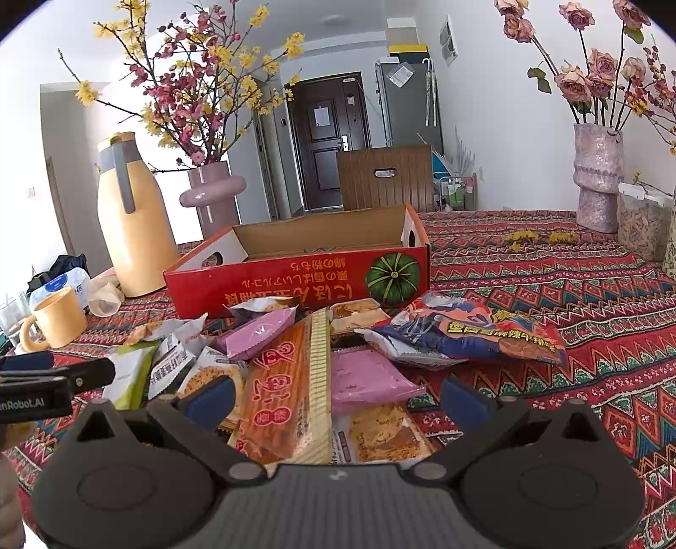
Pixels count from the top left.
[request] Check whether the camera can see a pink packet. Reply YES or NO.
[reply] YES
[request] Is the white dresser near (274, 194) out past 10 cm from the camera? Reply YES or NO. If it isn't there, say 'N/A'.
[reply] N/A
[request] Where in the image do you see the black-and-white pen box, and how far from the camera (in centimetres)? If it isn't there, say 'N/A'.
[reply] N/A
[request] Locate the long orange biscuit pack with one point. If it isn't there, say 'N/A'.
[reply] (286, 389)
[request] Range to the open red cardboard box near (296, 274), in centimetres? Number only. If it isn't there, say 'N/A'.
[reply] 33.5
